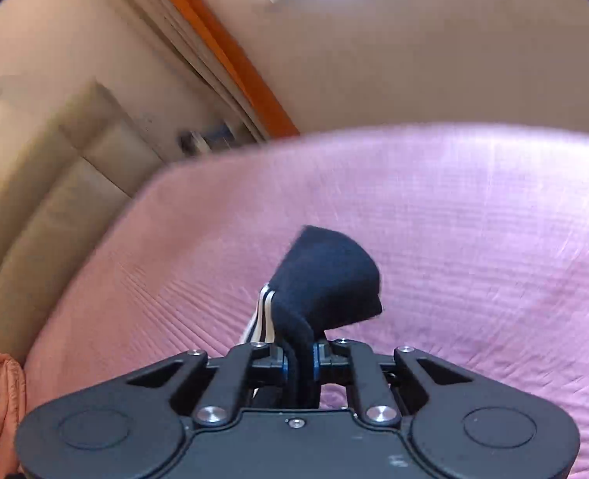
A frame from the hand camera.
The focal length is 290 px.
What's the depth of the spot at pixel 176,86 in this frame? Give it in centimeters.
Somewhere near 138.8 centimeters.
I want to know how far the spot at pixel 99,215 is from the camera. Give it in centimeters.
That's 107.4 centimeters.
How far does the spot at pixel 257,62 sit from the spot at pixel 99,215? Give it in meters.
My estimate is 1.010 meters.
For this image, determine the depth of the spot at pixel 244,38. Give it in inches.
It's about 44.0 inches away.
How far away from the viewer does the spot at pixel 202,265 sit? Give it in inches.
About 17.8 inches.
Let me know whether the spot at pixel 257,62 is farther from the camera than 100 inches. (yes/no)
No.
